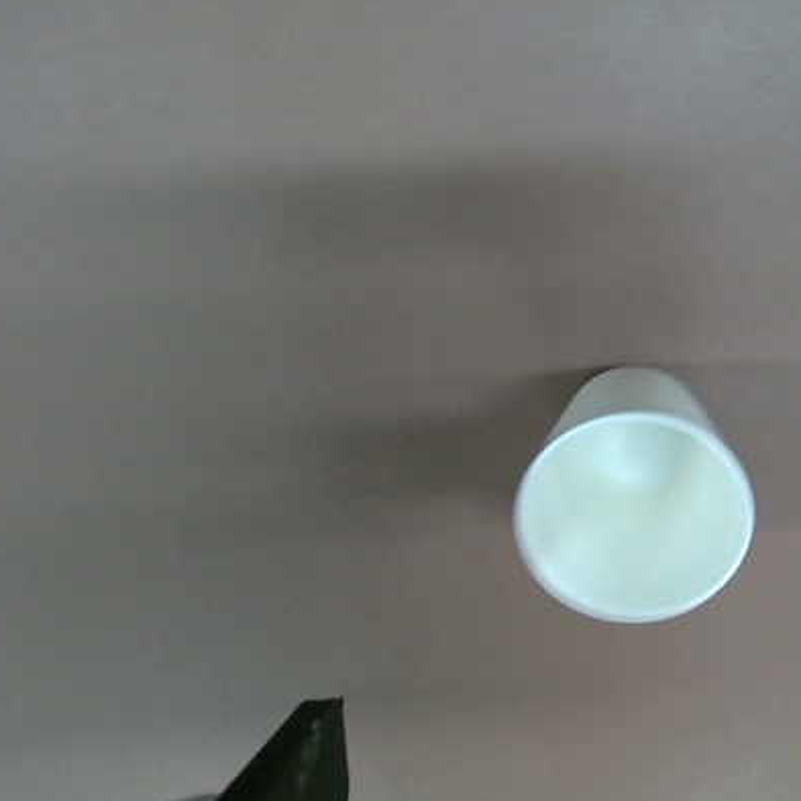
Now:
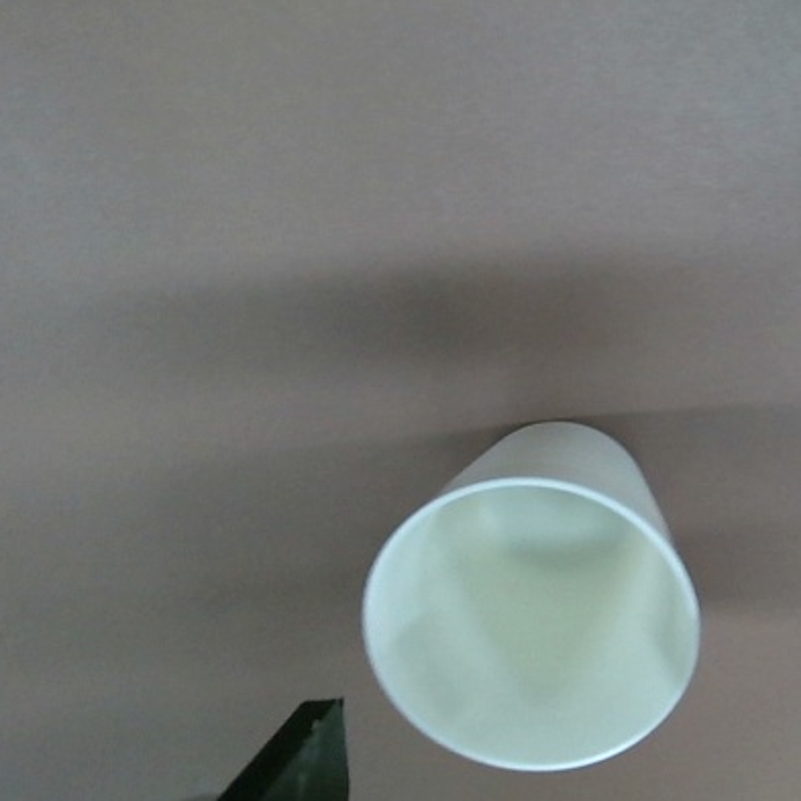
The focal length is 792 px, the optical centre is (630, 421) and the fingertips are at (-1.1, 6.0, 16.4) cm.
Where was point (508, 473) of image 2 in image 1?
[621, 410]
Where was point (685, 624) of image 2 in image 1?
[750, 525]
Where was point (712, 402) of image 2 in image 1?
[756, 356]
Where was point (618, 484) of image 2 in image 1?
[699, 419]
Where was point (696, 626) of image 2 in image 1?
[759, 526]
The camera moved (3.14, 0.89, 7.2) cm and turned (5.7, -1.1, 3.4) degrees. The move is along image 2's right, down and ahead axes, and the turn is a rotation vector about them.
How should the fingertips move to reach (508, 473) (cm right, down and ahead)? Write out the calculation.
In image 1: (621, 410)
Lens distortion: small
Without the rotation = (621, 410) rotated by (-5.7, 1.1, -3.4) degrees = (638, 489)
Disparity in x = 638 - 508 = 130 px
Pixels from centre = 638 - 630 = 8 px
Depth = (focal length × move right - pixels from centre × move ahead) / disparity = (792 × 3.14 - 8 × 7.2) / 130 = (2486.88 - 57.6) / 130 = 2429.28 / 130 = 18.7 cm
Right of the camera = (x - centre x) × depth / focal length = (508 - 630) × 18.7 / 792 = -2.9 cm
Down from the camera = (y - centre y) × depth / focal length = (473 - 421) × 18.7 / 792 = 1.2 cm
From the fingertips = (right, down, depth) - fingertips = (-2.9, 1.2, 18.7) - (-1.1, 6.0, 16.4) = (-1.8, -4.8, 2.3) cm
Between the fingers? no
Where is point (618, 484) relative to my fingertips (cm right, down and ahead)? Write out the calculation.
In image 1: (699, 419)
Lens distortion: small
Without the rotation = (699, 419) rotated by (-5.7, 1.1, -3.4) degrees = (717, 493)
Disparity in x = 717 - 618 = 99 px
Pixels from centre = 717 - 630 = 87 px
Depth = (focal length × move right - pixels from centre × move ahead) / disparity = (792 × 3.14 - 87 × 7.2) / 99 = (2486.88 - 626.4) / 99 = 1860.48 / 99 = 18.8 cm
Right of the camera = (x - centre x) × depth / focal length = (618 - 630) × 18.8 / 792 = -0.3 cm
Down from the camera = (y - centre y) × depth / focal length = (484 - 421) × 18.8 / 792 = 1.5 cm
From the fingertips = (right, down, depth) - fingertips = (-0.3, 1.5, 18.8) - (-1.1, 6.0, 16.4) = (0.8, -4.5, 2.4) cm
Between the fingers? no
